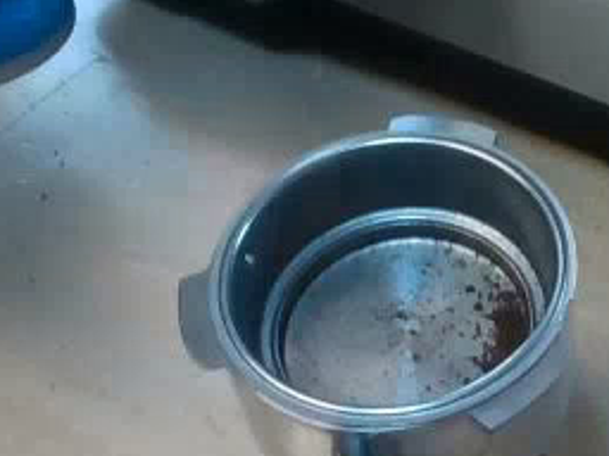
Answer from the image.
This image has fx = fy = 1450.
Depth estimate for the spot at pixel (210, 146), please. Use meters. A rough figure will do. 0.36 meters
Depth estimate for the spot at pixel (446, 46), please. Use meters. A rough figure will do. 0.34 meters
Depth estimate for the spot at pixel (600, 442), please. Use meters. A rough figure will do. 0.28 meters
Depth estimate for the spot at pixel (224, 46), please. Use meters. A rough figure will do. 0.39 meters
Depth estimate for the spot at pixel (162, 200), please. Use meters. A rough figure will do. 0.35 meters
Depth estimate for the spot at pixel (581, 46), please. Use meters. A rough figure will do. 0.31 meters
